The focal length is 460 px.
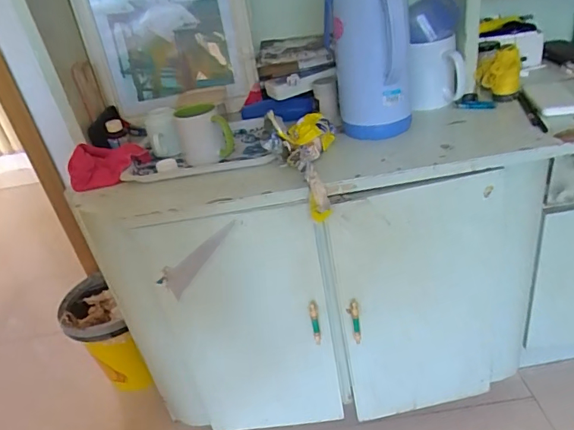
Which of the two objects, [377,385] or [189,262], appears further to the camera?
[377,385]

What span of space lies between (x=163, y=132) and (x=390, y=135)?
0.42 m

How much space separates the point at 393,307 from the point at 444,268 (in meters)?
0.12

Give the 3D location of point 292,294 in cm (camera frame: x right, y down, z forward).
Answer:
(1.0, 14.2, 83.1)

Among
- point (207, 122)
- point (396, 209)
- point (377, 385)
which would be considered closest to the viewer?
point (396, 209)

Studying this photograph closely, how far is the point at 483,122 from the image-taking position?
2.736ft

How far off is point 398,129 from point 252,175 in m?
0.28

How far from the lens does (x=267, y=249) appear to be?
786 millimetres

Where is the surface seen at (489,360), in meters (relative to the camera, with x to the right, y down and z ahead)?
(0.419, 0.301, 0.962)

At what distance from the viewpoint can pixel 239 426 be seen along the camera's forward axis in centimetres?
103.1

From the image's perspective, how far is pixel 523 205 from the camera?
77.6 cm

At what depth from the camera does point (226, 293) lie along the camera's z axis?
83.3cm

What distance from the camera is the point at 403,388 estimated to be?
3.136 ft

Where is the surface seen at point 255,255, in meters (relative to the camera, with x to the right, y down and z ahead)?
(-0.054, 0.068, 0.792)

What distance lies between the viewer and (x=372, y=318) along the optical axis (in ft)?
2.83

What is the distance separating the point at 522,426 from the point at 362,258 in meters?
0.62

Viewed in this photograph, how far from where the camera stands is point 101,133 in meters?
0.94

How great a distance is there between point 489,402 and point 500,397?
1.23 inches

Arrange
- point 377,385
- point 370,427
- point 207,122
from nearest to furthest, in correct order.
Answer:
1. point 207,122
2. point 377,385
3. point 370,427

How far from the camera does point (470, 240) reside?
79.7cm

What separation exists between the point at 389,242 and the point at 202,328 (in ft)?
1.25

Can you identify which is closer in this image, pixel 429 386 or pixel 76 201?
pixel 76 201

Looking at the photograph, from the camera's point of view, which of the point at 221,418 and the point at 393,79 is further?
the point at 221,418
